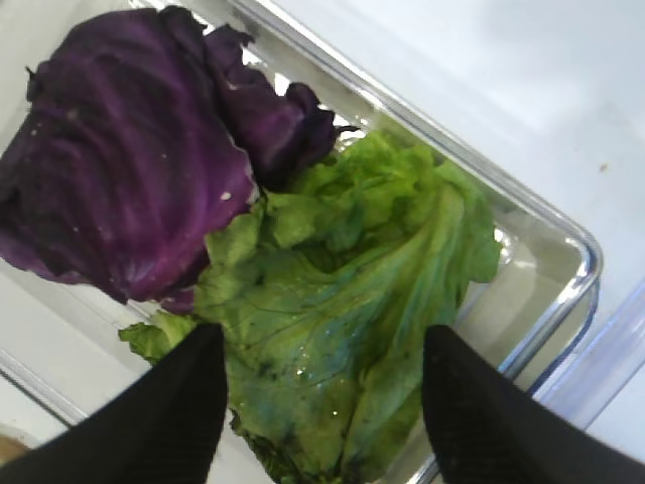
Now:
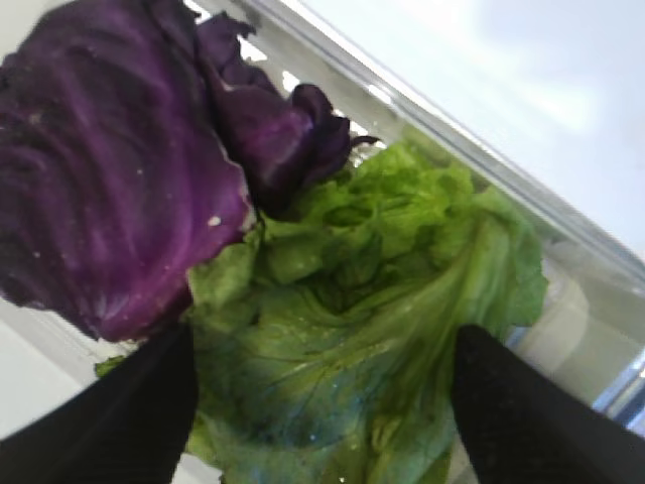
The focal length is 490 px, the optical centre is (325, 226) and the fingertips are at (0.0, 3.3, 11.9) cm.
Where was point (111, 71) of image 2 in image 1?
[136, 74]
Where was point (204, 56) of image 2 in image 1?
[211, 62]
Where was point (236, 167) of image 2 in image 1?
[242, 152]
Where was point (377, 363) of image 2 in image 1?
[361, 312]
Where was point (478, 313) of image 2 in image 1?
[441, 265]
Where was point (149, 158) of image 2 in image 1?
[171, 145]
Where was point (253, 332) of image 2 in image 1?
[259, 290]
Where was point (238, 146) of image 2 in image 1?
[243, 135]
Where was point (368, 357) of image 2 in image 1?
[354, 308]
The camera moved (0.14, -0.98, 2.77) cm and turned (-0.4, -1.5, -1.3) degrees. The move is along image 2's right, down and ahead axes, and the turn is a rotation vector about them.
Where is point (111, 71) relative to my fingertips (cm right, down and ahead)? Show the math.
Same point in image 1: (136, 74)
Lens distortion: small
With the camera's turn undone = (136, 74) rotated by (0.4, 1.5, 1.3) degrees = (154, 68)
Shift in x = 154 - 111 = 43 px
Pixels from centre = 154 - 325 = -171 px
Depth = (focal length * move right - pixels from centre * move ahead) / shift = (490 * 0.14 - (-171) * 2.77) / 43 = (68.6 - (-473.67)) / 43 = 542.27 / 43 = 12.6 cm
Right of the camera = (x - centre x) * depth / focal length = (111 - 325) * 12.6 / 490 = -5.5 cm
Down from the camera = (y - centre y) * depth / focal length = (71 - 226) * 12.6 / 490 = -4.0 cm
Offset = (right, down, depth) - fingertips = (-5.5, -4.0, 12.6) - (0.0, 3.3, 11.9) = (-5.5, -7.3, 0.7) cm
Between the fingers? no
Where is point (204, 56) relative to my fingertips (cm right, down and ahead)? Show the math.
Same point in image 1: (211, 62)
Lens distortion: small
With the camera's turn undone = (211, 62) rotated by (0.4, 1.5, 1.3) degrees = (228, 57)
Shift in x = 228 - 204 = 24 px
Pixels from centre = 228 - 325 = -97 px
Depth = (focal length * move right - pixels from centre * move ahead) / shift = (490 * 0.14 - (-97) * 2.77) / 24 = (68.6 - (-268.69)) / 24 = 337.29 / 24 = 14.1 cm
Right of the camera = (x - centre x) * depth / focal length = (204 - 325) * 14.1 / 490 = -3.5 cm
Down from the camera = (y - centre y) * depth / focal length = (56 - 226) * 14.1 / 490 = -4.9 cm
Offset = (right, down, depth) - fingertips = (-3.5, -4.9, 14.1) - (0.0, 3.3, 11.9) = (-3.5, -8.2, 2.2) cm
Between the fingers? no
